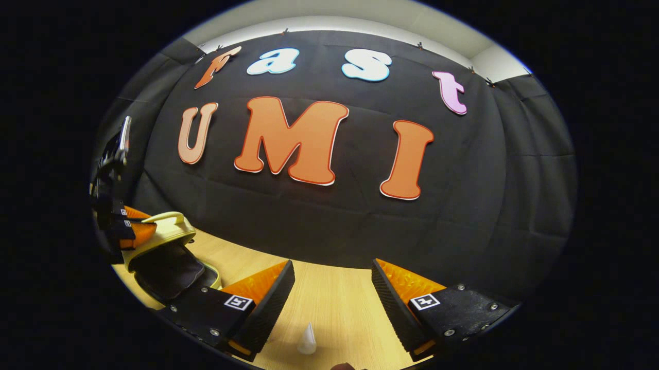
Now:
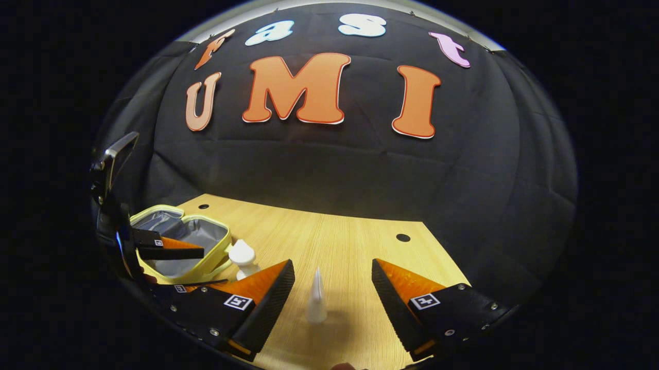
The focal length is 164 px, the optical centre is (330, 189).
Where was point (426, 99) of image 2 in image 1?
[416, 159]
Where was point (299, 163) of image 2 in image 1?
[285, 214]
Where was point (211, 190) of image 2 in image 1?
[198, 225]
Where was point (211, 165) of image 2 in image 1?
[197, 200]
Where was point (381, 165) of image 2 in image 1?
[366, 221]
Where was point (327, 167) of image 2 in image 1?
[312, 221]
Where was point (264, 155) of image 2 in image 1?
[251, 202]
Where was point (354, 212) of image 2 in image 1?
[335, 263]
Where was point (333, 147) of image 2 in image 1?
[319, 202]
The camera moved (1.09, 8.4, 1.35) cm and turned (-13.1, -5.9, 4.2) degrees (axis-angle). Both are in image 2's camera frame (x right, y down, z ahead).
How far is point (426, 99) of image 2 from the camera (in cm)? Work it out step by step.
In image 1: (416, 159)
Lens distortion: too large to triangulate
Depth by eye: about 41.3 cm
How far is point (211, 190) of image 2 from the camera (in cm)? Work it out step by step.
In image 1: (198, 225)
Lens distortion: too large to triangulate
Depth by eye: about 65.7 cm
